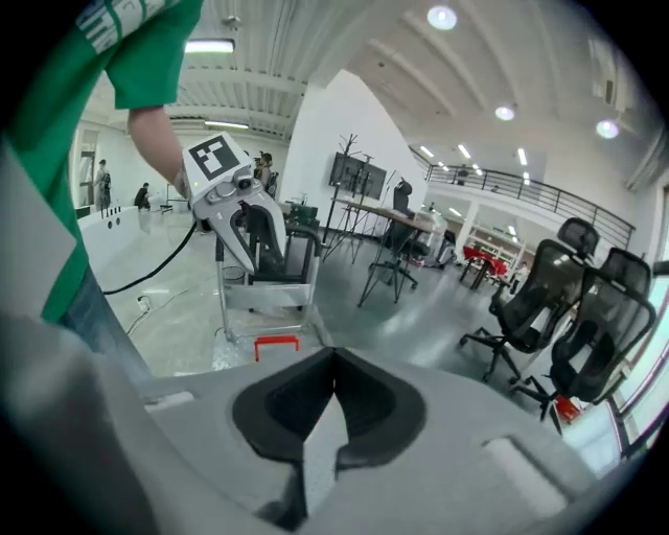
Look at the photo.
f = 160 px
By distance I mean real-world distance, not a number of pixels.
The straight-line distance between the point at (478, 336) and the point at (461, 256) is 515.6 cm.
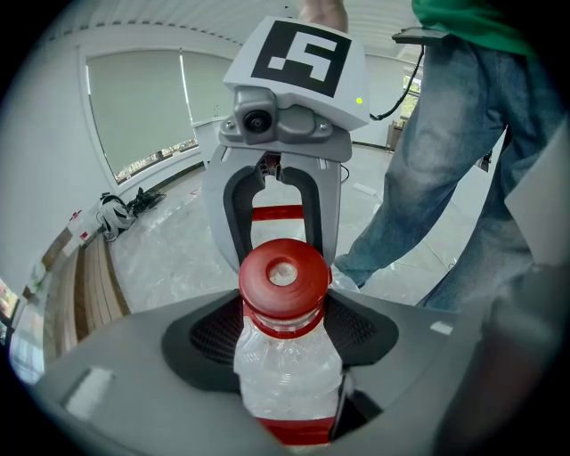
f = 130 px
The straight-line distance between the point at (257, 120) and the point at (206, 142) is 234.6 cm.
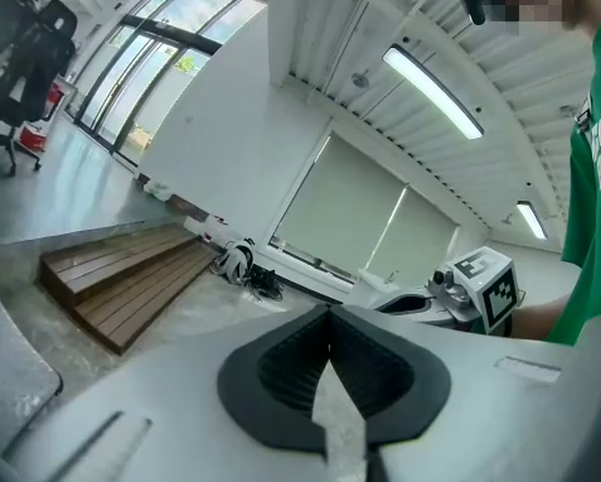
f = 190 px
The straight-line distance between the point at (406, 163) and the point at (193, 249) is 362.1 cm.
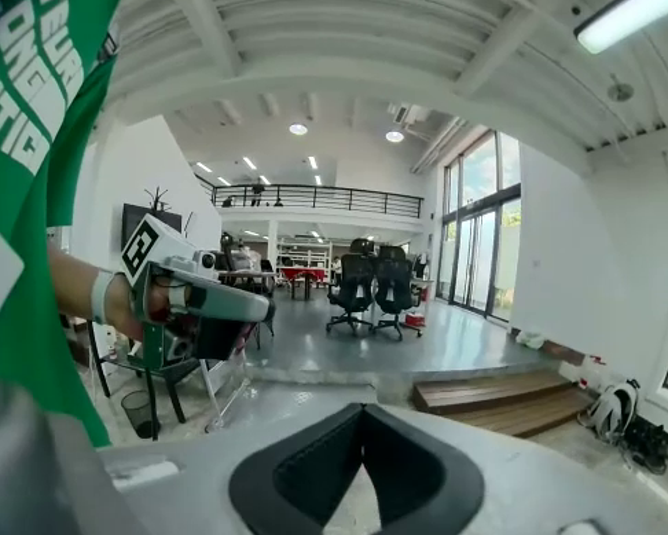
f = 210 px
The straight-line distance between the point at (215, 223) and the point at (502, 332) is 696.6 cm.
